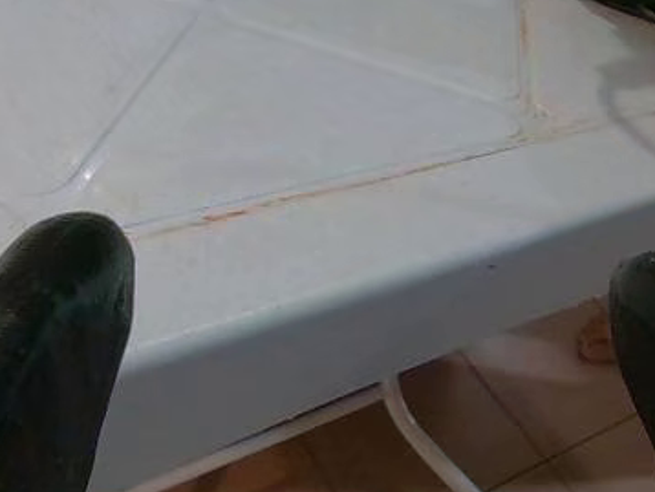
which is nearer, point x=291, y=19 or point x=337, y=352 point x=337, y=352
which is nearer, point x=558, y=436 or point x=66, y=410 point x=66, y=410
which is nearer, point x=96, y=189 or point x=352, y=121 point x=96, y=189
